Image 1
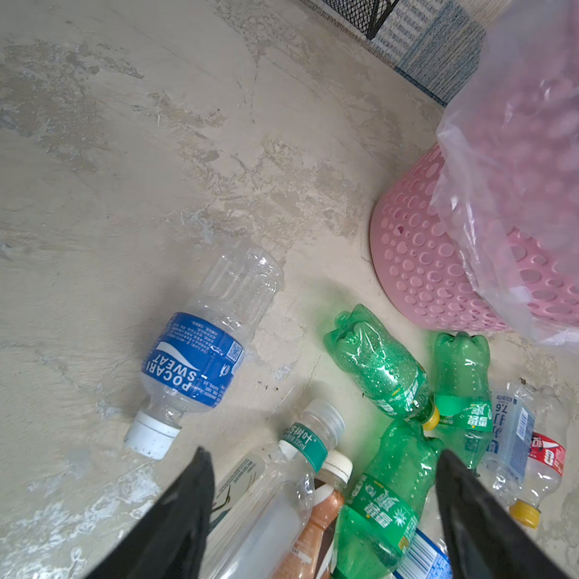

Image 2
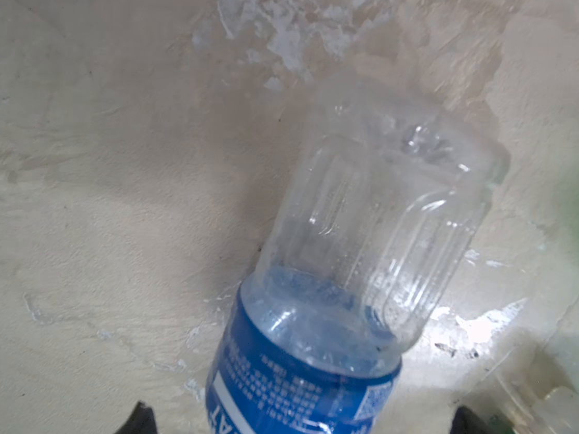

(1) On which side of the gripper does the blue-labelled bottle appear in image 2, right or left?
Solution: right
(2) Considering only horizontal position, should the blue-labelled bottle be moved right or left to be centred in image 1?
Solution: right
